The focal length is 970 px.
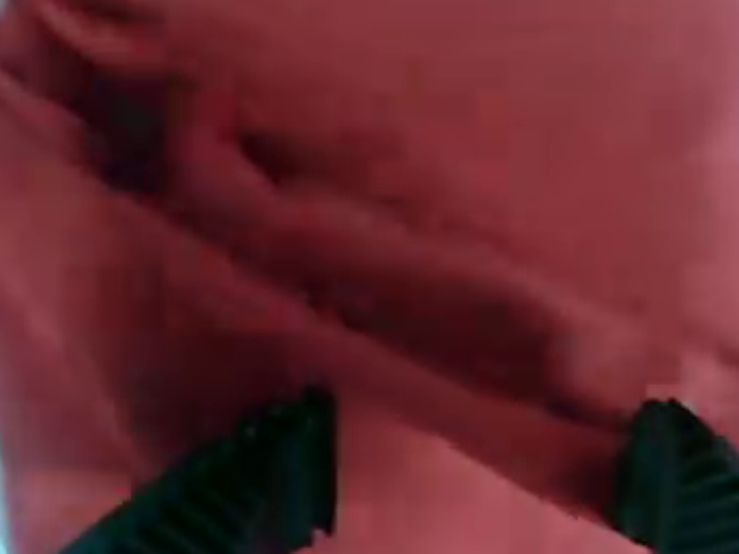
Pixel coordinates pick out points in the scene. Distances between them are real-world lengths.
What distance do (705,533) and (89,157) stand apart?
9.1 cm

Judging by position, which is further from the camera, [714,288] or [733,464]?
[714,288]

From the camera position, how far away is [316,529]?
13.0 centimetres

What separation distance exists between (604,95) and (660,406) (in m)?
0.042

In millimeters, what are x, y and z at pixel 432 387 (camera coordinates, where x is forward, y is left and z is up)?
(138, -9, -16)

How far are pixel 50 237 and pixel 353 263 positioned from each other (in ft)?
0.136

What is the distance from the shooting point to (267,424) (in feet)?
0.411

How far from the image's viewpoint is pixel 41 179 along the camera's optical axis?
0.436 ft

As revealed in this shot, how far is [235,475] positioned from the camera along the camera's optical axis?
115 mm

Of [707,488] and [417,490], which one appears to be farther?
[417,490]

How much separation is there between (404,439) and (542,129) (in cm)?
4.9

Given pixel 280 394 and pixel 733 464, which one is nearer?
pixel 733 464

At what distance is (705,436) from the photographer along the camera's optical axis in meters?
0.118

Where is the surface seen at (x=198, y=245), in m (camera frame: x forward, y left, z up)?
(0.134, 0.024, 0.004)

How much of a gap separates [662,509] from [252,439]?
50 millimetres

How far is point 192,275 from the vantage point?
0.441 ft

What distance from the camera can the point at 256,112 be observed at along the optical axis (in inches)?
5.15

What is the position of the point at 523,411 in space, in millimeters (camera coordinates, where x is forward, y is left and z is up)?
(138, -22, -19)

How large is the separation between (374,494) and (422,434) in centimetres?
1.2

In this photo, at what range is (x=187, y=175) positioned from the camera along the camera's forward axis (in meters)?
0.133

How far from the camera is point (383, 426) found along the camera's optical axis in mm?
141
